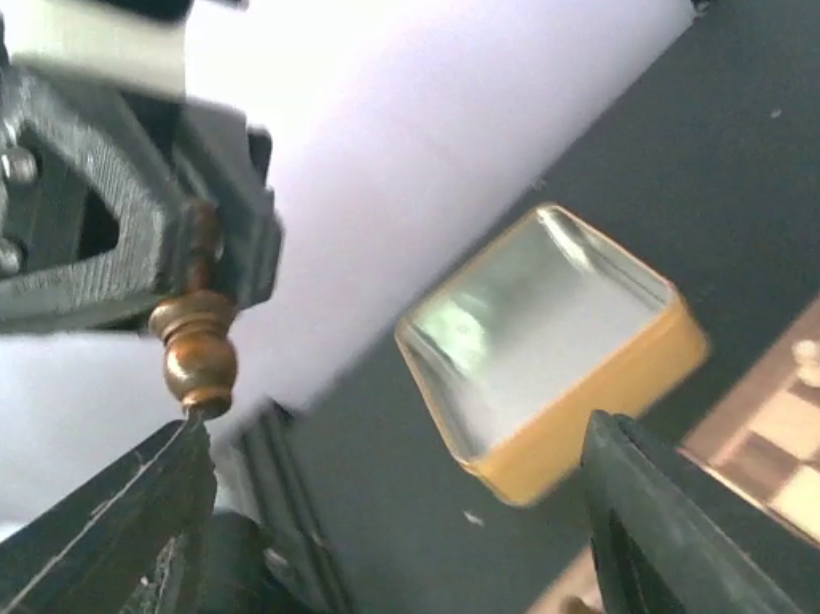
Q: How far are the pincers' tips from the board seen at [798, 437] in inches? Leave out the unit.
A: 12.5
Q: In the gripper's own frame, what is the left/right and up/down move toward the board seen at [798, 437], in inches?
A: 8.3 to the right, then 6.4 down
